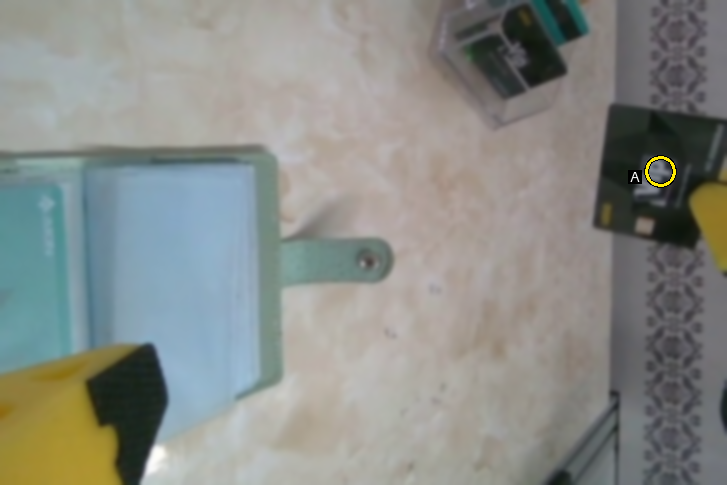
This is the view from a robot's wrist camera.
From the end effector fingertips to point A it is 211 millimeters.
